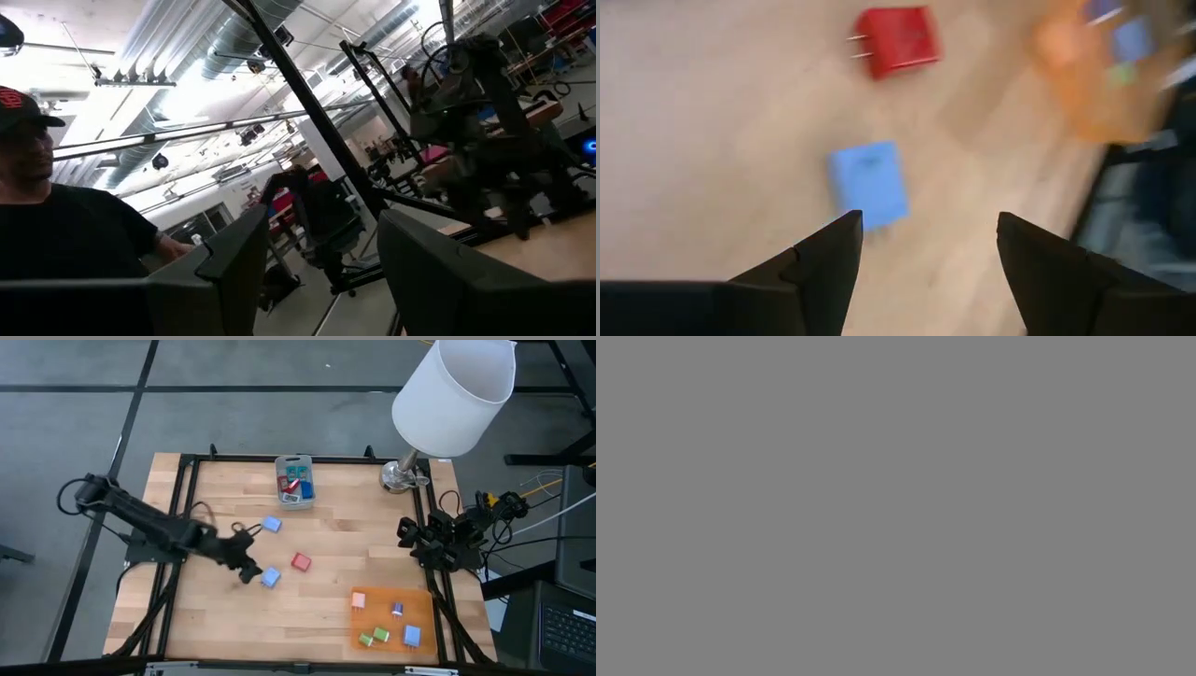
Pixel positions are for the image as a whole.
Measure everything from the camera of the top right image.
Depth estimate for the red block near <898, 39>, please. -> It's roughly 23.4 cm from the lens.
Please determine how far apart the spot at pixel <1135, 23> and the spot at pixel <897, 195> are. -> 53.0 cm or so.
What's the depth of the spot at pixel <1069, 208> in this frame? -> About 41.9 cm.
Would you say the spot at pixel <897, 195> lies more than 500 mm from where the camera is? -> No
